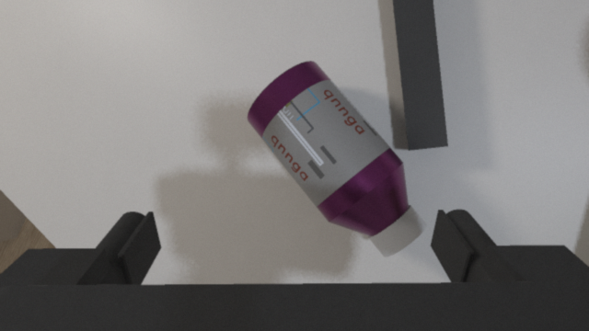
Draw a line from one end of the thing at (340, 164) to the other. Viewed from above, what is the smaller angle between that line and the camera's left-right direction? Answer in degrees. 49
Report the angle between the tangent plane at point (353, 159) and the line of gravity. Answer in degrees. 66
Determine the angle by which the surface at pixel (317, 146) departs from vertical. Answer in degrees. 88
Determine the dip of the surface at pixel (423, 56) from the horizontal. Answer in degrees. 0
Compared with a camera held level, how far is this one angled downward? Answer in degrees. 71
